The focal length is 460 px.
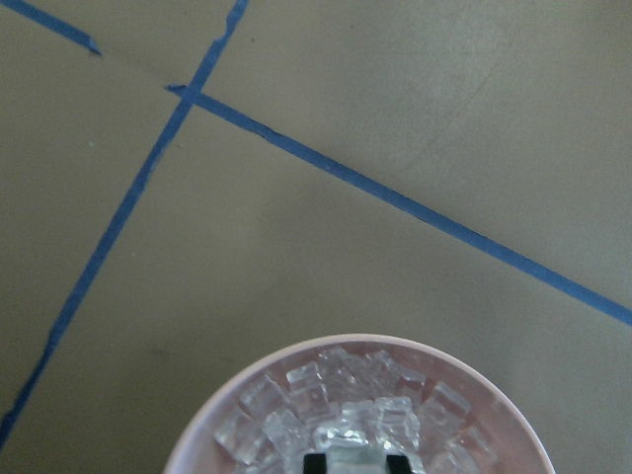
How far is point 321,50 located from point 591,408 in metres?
0.322

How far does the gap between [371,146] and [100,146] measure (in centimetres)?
19.8

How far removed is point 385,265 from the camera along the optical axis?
32.7 cm

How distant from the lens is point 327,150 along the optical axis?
1.098 ft

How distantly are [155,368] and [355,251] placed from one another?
0.163 m

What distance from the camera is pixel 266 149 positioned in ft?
1.097

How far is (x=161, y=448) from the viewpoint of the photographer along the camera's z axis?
1.030 ft

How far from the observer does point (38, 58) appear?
338 millimetres

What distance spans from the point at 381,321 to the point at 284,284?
0.073 metres

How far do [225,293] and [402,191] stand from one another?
0.483ft

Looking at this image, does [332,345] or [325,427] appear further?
[325,427]

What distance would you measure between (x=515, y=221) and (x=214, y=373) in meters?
0.241

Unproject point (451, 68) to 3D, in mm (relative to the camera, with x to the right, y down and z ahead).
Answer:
(101, -125, 341)

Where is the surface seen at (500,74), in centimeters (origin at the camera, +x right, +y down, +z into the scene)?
(13.7, -12.1, 34.1)

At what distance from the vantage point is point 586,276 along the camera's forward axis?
328 mm

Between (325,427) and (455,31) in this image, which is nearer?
(325,427)

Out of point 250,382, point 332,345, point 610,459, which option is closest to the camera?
point 332,345

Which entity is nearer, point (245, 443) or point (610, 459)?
point (245, 443)

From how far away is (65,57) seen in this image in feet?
1.111

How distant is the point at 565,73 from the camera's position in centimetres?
34.2

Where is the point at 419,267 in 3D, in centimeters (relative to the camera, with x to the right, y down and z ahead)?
(7.3, 2.3, 32.8)

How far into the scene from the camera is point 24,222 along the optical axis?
12.90 inches

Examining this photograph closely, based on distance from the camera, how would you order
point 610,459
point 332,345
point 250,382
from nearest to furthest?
point 332,345 → point 250,382 → point 610,459
